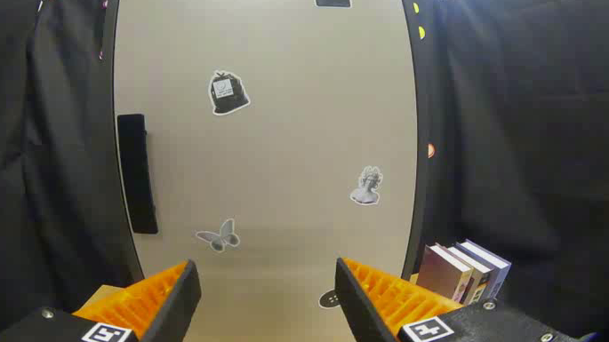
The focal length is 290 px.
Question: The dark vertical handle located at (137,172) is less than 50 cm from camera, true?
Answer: yes

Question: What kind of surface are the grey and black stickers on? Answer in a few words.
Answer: A plain beige panel

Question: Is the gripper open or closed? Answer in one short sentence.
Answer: The gripper is open.

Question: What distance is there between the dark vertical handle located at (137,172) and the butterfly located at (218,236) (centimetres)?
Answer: 12.1 cm

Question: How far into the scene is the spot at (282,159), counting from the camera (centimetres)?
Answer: 30.7 cm

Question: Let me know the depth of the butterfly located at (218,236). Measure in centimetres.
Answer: 31.3 cm

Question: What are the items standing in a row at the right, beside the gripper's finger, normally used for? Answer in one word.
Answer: Reading

